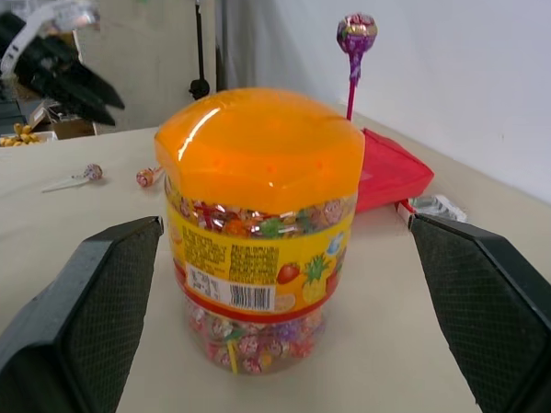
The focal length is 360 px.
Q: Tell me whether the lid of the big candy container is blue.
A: No, the lid is orange.
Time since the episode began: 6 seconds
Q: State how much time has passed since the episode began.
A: 6 seconds have passed since the episode began.
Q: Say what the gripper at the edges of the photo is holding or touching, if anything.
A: The gripper doesn't appear to be holding anything, as its jaws are open on either side of the candy jar.
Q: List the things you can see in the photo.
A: I can see a clear jar of wrapped candies with an orange lid, a few lollipops, a red object behind the jar, black gripper fingers, a pale table and another black gripper in the background.
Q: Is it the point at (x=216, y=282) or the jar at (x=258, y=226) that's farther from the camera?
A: The point at (x=216, y=282)
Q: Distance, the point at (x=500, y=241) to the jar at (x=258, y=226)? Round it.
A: 15 cm
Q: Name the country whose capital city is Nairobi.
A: Nairobi is the capital of Kenya.
